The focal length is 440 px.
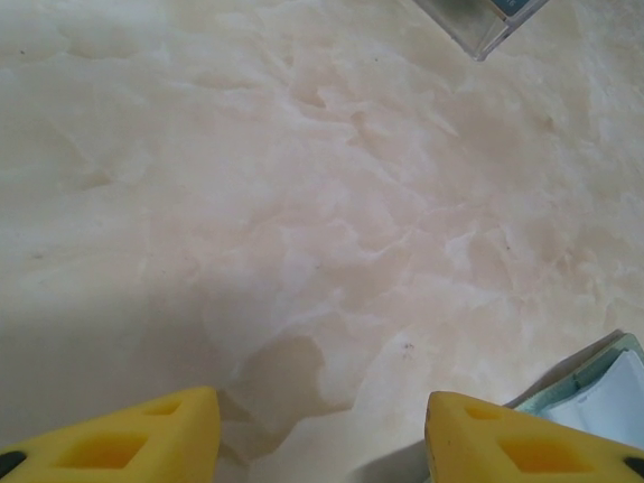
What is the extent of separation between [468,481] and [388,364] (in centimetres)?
7.3

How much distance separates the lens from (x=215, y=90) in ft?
0.50

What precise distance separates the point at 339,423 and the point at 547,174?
0.17 m

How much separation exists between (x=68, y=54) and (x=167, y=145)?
0.130 feet

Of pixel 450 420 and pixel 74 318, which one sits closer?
pixel 450 420

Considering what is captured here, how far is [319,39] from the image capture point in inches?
7.41

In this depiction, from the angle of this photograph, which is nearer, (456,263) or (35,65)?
(35,65)

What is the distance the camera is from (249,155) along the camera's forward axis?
0.488 ft

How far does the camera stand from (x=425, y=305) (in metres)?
0.16

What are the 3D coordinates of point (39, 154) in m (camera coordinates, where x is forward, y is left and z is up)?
(0.118, 0.076, 0.024)

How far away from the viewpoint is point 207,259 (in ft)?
0.42

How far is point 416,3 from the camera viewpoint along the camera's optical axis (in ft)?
0.77

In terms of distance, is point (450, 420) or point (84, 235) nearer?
point (450, 420)

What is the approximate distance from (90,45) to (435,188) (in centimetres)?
13.5

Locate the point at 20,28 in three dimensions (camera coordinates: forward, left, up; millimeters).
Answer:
(129, 89, 63)

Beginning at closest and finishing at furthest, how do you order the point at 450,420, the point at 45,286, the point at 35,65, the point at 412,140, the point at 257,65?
1. the point at 450,420
2. the point at 45,286
3. the point at 35,65
4. the point at 257,65
5. the point at 412,140

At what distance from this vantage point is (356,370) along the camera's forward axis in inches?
5.36

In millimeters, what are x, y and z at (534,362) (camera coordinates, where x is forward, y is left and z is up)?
(173, -84, -48)

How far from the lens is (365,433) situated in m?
0.13

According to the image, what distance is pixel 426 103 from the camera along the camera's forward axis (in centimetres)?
20.5

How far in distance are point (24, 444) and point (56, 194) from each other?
0.07 meters

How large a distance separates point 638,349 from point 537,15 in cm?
22.6

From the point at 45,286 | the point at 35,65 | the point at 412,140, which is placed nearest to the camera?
the point at 45,286
